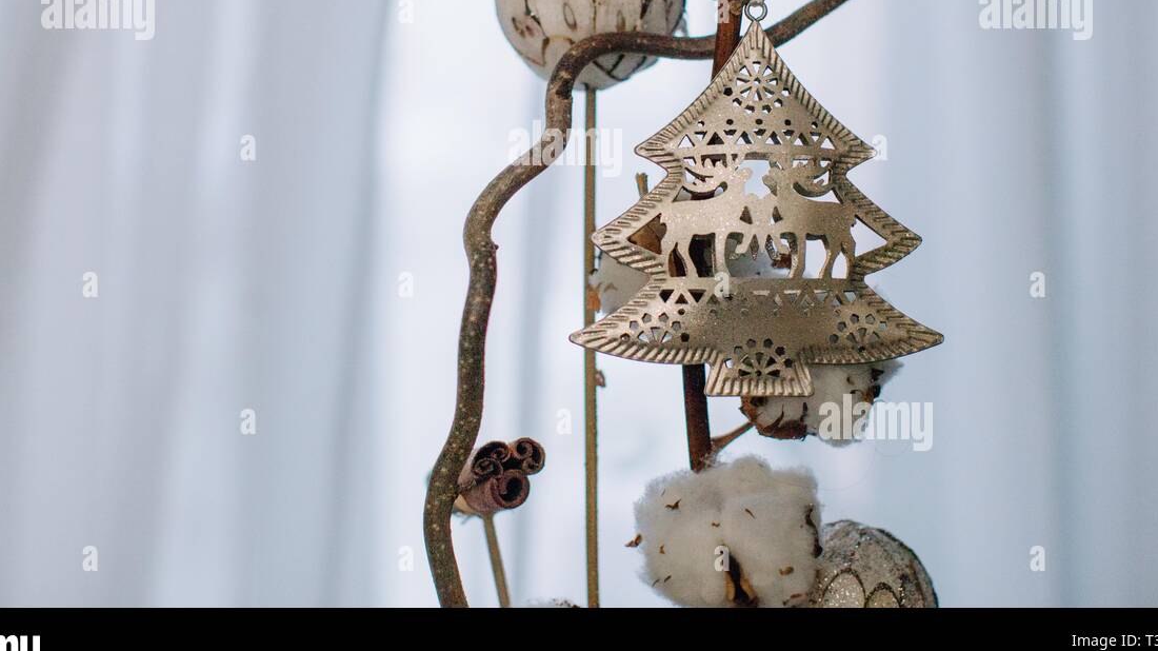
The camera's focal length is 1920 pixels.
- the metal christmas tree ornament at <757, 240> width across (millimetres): 113
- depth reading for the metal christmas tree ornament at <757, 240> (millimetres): 557
